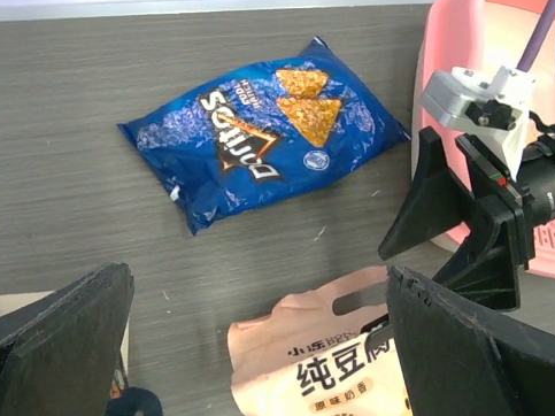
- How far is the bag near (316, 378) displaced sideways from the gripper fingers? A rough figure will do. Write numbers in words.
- four centimetres right
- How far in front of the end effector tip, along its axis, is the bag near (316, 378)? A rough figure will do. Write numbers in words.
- four centimetres
